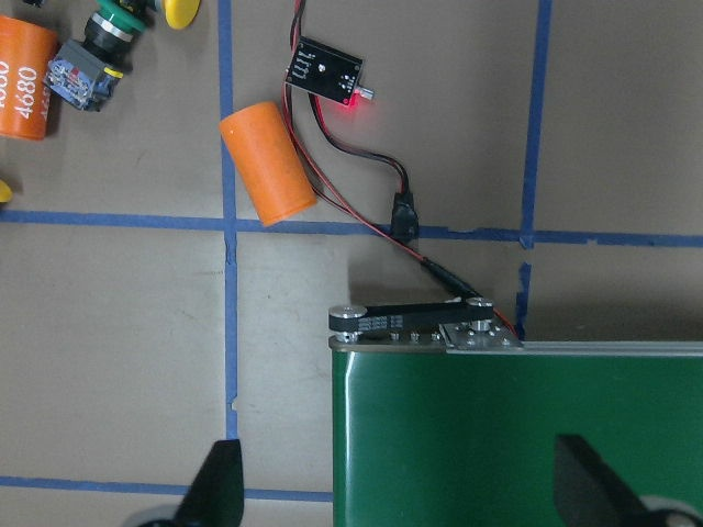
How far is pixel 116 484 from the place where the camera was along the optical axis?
0.45m

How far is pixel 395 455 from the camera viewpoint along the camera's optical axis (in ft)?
1.20

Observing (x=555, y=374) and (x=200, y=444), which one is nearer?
(x=555, y=374)

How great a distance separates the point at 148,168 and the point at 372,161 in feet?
0.58

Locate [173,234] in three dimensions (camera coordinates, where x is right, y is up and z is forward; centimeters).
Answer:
(-14.7, 2.5, 41.4)

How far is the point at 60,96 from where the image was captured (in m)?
0.37

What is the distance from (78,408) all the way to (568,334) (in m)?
0.42

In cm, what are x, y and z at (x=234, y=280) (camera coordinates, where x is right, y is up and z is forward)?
(-9.9, -1.2, 42.0)

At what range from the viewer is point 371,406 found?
1.178ft

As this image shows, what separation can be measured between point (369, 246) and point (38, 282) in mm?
276

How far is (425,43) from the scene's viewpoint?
385 mm

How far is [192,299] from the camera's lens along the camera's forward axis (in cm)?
42.3

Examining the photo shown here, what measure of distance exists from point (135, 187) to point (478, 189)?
0.896ft

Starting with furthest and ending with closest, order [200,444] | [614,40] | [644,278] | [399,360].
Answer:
1. [200,444]
2. [644,278]
3. [614,40]
4. [399,360]

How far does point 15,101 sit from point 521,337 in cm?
42.0

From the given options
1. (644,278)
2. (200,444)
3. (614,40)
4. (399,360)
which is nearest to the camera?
(399,360)

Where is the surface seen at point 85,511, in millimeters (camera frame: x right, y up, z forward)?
(-244, -223, 460)

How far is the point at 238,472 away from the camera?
0.14 meters

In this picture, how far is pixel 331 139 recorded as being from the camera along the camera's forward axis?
15.52 inches

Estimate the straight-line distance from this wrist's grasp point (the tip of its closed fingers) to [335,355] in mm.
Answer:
198

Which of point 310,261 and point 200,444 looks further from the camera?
point 200,444

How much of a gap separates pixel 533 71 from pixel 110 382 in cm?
42.8

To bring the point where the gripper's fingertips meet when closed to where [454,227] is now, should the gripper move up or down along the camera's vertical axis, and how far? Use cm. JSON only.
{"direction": "up", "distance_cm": 8.8}

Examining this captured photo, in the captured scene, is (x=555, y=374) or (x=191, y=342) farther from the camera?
(x=191, y=342)

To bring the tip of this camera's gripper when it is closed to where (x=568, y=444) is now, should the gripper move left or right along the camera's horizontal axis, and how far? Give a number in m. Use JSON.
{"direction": "right", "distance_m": 0.045}

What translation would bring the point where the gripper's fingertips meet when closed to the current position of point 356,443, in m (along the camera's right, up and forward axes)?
(-0.011, -0.069, 0.203)

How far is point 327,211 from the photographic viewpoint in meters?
0.41
